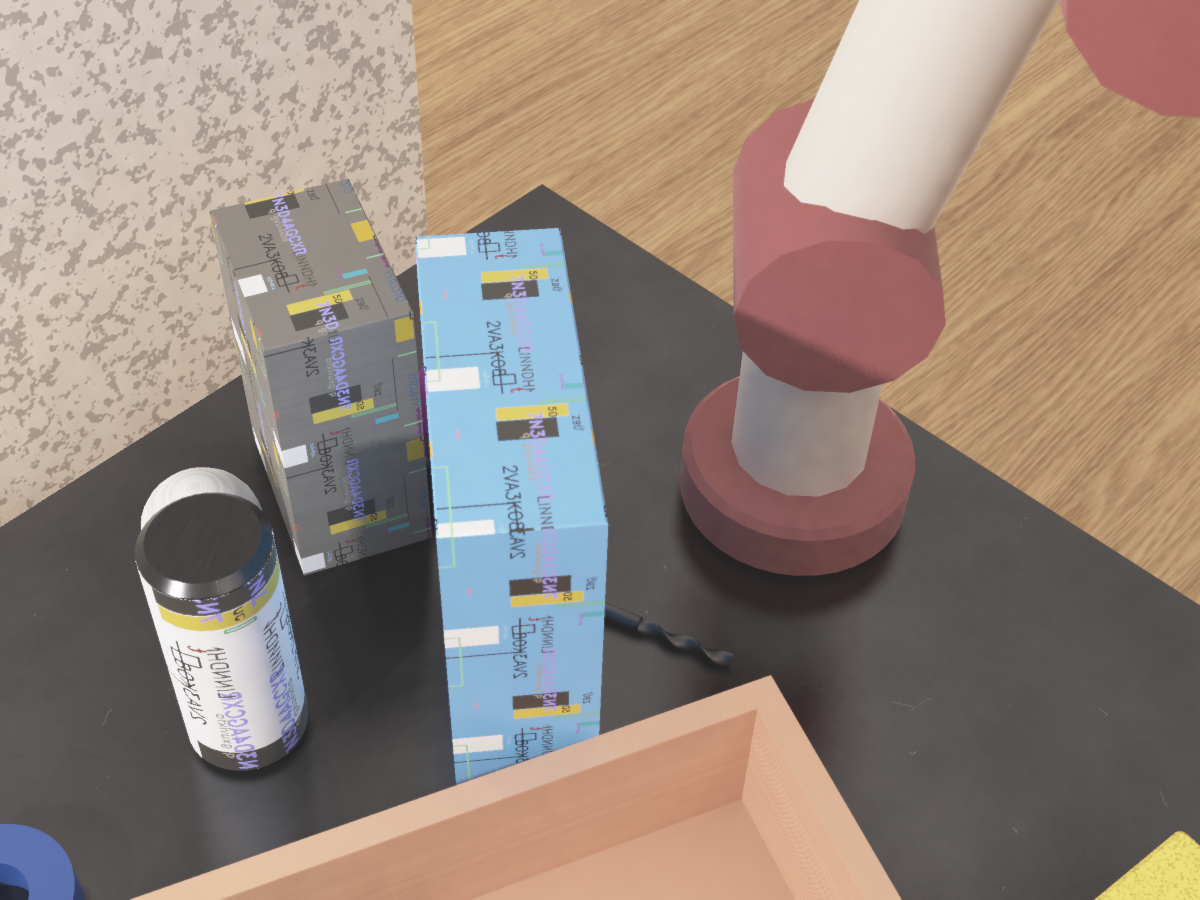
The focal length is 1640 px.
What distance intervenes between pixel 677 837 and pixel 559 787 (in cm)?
8.4

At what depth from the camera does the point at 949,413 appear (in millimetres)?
1832

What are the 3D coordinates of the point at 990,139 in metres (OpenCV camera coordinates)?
(0.517, -0.411, 2.168)

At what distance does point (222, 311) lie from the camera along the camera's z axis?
103.3cm

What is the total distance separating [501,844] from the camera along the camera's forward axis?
2.146 ft

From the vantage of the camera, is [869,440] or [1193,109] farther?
[869,440]

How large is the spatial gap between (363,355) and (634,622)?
18.2 cm

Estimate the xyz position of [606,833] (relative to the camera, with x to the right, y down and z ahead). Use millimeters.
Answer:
(3, 160, 684)

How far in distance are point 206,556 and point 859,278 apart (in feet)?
0.922

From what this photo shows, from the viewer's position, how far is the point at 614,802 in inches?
26.26

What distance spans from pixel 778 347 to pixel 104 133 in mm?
414

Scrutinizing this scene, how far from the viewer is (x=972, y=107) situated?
2.029 ft

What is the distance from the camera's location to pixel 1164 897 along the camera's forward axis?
25.71 inches

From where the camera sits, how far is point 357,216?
734mm

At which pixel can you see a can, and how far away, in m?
(224, 628), 0.637 m

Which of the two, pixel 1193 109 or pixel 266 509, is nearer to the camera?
pixel 1193 109

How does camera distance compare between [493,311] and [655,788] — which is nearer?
[493,311]

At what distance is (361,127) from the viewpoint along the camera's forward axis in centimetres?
103.6
